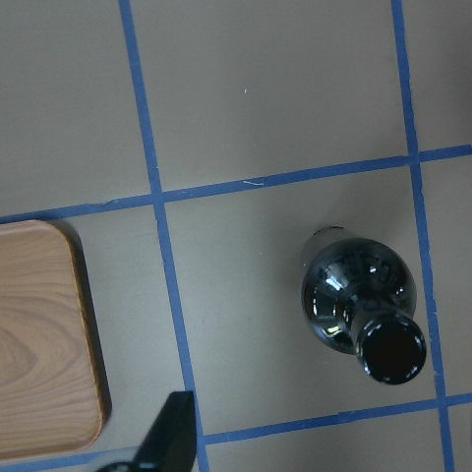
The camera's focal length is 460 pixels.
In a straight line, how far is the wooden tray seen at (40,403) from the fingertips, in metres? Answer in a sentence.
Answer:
The separation between the fingertips and the wooden tray seen at (40,403) measures 0.397 metres.
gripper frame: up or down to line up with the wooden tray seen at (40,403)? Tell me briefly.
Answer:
Move the gripper down.
